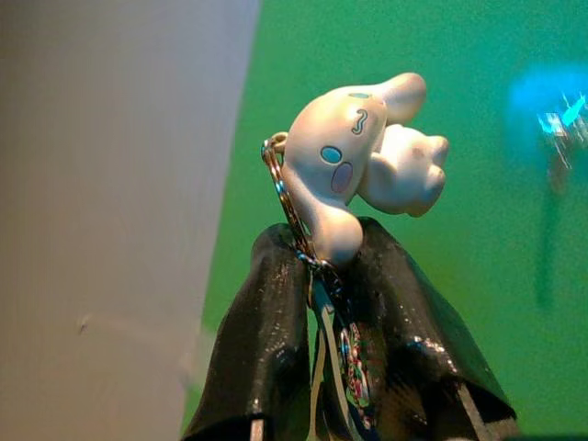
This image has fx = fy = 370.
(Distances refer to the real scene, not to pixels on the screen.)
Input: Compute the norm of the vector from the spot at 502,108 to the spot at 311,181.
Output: ~110 mm
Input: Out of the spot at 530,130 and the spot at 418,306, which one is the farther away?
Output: the spot at 530,130
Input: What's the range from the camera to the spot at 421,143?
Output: ~91 mm
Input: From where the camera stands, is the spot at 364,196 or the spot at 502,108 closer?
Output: the spot at 364,196
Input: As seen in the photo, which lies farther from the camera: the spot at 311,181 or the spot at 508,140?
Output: the spot at 508,140
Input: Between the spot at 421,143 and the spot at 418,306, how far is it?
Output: ~44 mm
